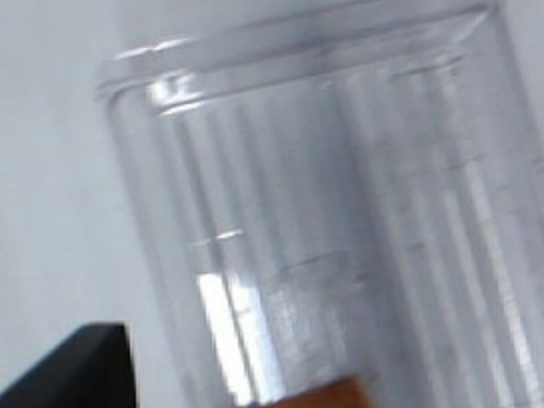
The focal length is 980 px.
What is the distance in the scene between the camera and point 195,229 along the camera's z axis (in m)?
0.364

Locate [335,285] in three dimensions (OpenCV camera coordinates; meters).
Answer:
(0.023, 0.030, 0.363)

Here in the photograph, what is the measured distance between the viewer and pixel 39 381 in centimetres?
10.4

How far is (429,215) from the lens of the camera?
0.361 m

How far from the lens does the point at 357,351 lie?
1.194 ft

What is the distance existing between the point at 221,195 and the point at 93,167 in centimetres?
4.6

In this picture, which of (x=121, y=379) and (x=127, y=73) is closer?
(x=121, y=379)

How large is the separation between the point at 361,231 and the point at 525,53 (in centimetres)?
9.0

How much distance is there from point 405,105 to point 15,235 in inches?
5.78

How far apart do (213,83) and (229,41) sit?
1.6 cm

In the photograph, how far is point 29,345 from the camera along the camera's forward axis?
367 millimetres

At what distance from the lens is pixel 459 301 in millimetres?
362

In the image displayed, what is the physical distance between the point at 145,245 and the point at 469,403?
13.1 centimetres

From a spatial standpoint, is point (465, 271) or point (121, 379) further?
point (465, 271)

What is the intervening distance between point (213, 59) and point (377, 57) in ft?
0.197

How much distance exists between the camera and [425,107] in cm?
35.9

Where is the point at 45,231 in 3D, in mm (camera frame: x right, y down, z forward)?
(-80, 9, 365)

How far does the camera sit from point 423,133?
0.360 metres

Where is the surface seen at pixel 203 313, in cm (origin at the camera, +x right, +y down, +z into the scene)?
(-2.4, 3.9, 36.5)

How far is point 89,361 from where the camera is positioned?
0.108 metres
